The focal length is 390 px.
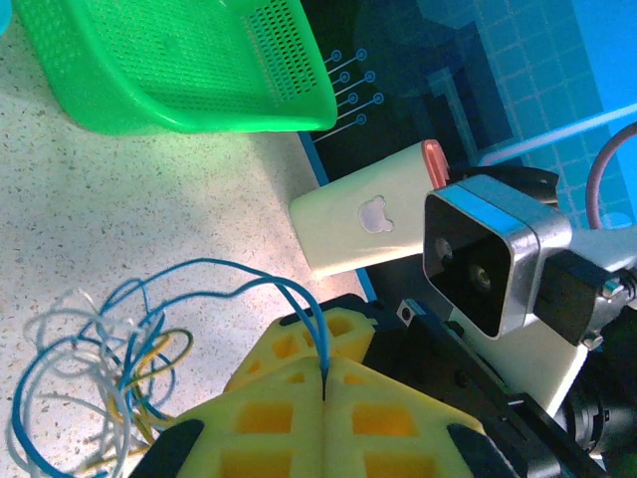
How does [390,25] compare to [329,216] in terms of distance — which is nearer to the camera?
[329,216]

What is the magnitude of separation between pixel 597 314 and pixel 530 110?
52.9cm

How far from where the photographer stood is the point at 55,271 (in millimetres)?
263

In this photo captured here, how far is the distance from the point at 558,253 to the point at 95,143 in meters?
0.336

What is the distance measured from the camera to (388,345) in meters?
0.160

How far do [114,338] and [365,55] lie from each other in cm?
54.5

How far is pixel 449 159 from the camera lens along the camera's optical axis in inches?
24.08

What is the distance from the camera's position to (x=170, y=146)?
0.386m

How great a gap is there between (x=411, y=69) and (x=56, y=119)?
488 millimetres

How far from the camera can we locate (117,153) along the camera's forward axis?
33.3cm

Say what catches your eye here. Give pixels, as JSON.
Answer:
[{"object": "cables", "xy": [95, 363]}]

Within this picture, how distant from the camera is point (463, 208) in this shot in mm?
123

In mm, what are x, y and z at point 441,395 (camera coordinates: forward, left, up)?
(146, -47, -60)

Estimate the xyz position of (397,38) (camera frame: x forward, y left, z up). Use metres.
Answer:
(0.589, -0.121, 0.306)

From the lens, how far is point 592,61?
504 mm

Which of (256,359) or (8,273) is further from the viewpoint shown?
(8,273)

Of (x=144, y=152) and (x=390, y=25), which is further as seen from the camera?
(x=390, y=25)

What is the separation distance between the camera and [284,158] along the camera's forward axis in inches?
22.54
